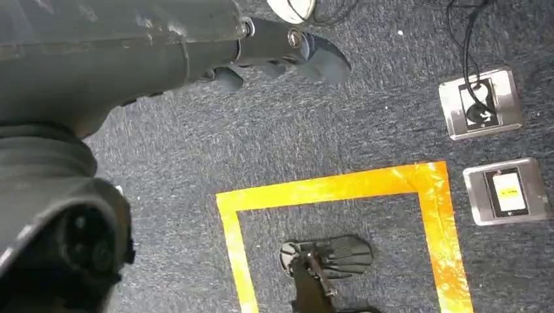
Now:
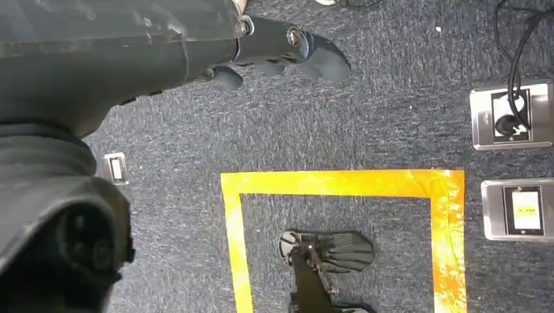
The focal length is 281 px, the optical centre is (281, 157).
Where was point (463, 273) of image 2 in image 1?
[461, 262]
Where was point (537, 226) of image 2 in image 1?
[522, 206]
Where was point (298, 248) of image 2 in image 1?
[298, 258]
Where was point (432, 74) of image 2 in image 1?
[401, 74]
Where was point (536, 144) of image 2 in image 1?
[507, 127]
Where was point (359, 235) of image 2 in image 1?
[356, 238]
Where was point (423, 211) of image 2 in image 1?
[413, 206]
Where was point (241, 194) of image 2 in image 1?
[238, 212]
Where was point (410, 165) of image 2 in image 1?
[394, 162]
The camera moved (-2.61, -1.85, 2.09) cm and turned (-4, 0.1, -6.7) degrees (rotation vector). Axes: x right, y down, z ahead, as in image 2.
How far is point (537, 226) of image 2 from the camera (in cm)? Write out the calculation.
Match in image 1: (522, 206)
Lens distortion: small
Without the rotation = (522, 206) rotated by (4, -0.1, 6.7) degrees = (512, 213)
Shift in x = 512 - 537 = -25 px
Pixels from centre = 512 - 281 = 231 px
Depth = (focal length * move right - pixels from centre * move ahead) / shift = (281 * (-2.61) - 231 * 2.09) / (-25) = (-733.41 - 482.79) / (-25) = -1216.2 / (-25) = 48.6 cm
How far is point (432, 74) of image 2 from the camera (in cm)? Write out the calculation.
Match in image 1: (401, 74)
Lens distortion: small
Without the rotation = (401, 74) rotated by (4, -0.1, 6.7) degrees = (413, 67)
Shift in x = 413 - 432 = -19 px
Pixels from centre = 413 - 281 = 132 px
Depth = (focal length * move right - pixels from centre * move ahead) / shift = (281 * (-2.61) - 132 * 2.09) / (-19) = (-733.41 - 275.88) / (-19) = -1009.29 / (-19) = 53.1 cm
